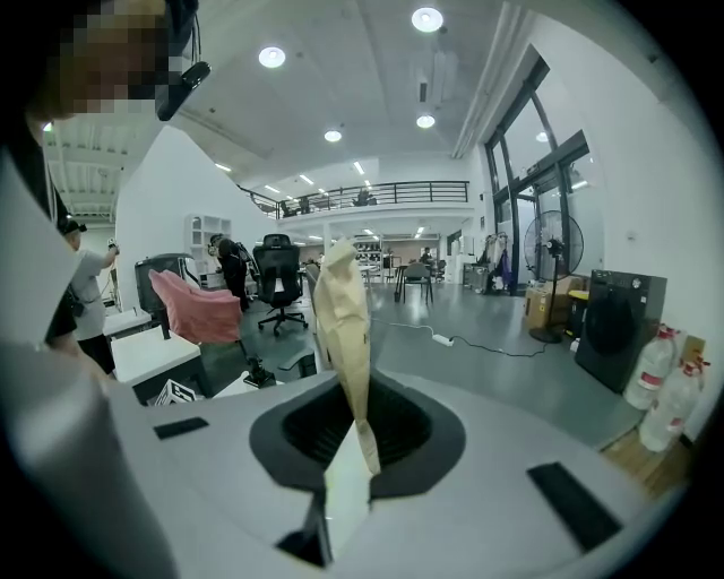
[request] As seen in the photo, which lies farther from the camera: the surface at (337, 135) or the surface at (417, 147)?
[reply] the surface at (417, 147)
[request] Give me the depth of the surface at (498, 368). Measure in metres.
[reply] 1.09 m
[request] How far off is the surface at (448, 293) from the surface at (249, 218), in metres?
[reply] 5.22 m
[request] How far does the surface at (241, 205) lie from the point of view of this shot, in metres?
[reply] 3.32 m
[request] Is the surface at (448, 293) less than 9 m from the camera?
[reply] yes
